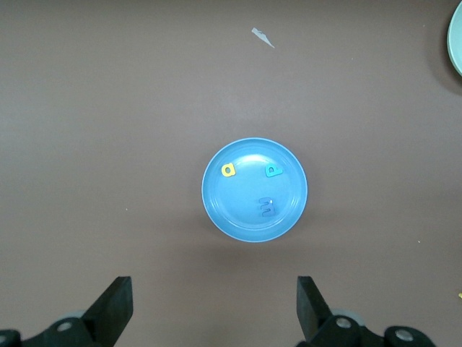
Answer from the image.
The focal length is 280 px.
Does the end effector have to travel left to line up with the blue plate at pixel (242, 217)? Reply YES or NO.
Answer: NO
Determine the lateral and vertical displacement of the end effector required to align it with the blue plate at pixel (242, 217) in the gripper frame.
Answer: right by 2.7 cm, down by 5.2 cm
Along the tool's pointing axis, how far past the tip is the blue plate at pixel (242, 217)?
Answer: ~37.9 cm
